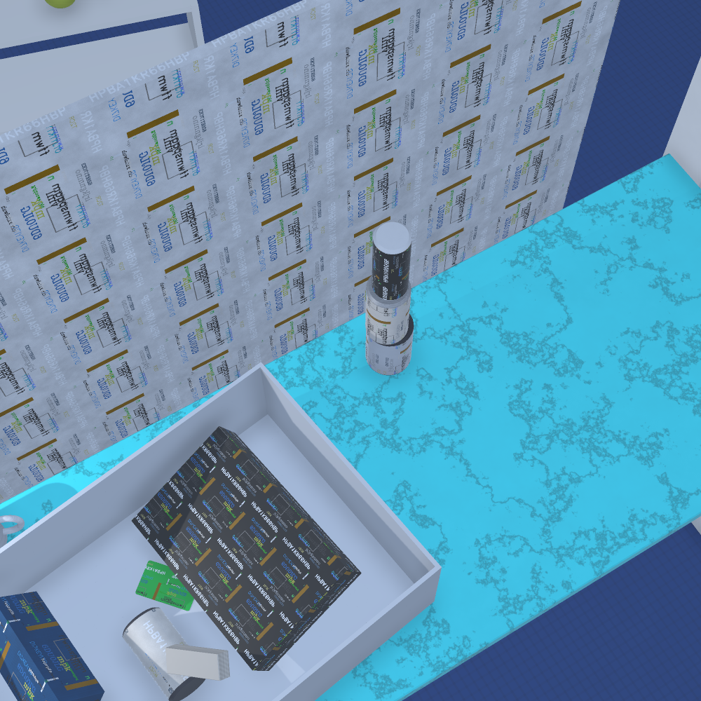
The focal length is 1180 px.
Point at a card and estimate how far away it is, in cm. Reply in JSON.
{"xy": [163, 587], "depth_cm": 175.1}
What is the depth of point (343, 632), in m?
1.720
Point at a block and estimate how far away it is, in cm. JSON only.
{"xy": [198, 662], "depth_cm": 157.9}
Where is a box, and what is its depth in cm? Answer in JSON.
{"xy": [244, 549], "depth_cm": 167.2}
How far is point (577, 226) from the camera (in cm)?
204.3
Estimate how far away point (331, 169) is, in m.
2.000
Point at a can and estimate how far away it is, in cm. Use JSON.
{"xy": [151, 651], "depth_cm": 164.6}
